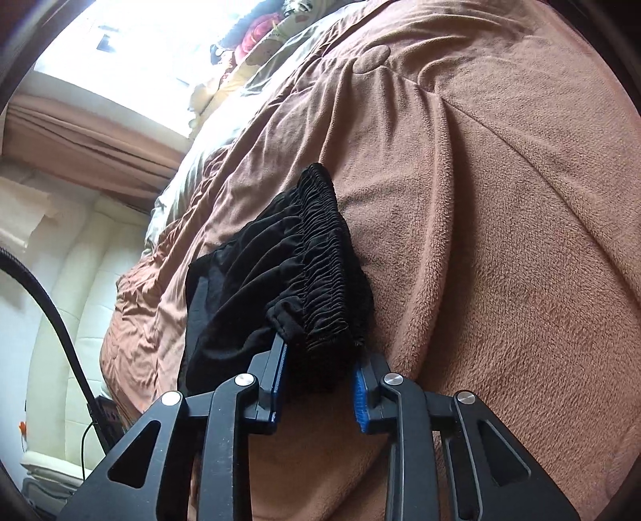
**Give me the range from the camera to the surface at x=166, y=103.**
118.5 cm

**Depth reading at the surface at x=138, y=125?**
96.4 cm

**Estimate depth: the surface at x=431, y=418.**
6.5 cm

**Quick one: depth of the surface at x=386, y=82?**
18.8 cm

**Say the depth of the surface at x=339, y=101.**
22.1 cm

**Going by depth from the camera, is the surface at x=342, y=128 the nearer one relative to the surface at x=474, y=330? (Y/N)**
N

